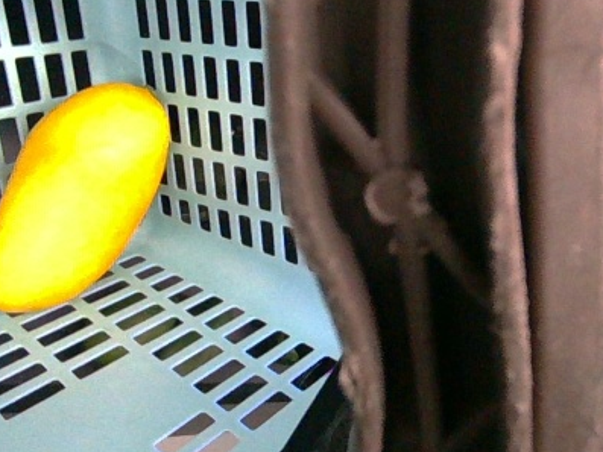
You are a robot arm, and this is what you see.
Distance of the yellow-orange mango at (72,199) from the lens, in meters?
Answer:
Approximately 0.266 meters.
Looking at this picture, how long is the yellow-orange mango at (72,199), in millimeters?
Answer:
Approximately 113 millimeters.
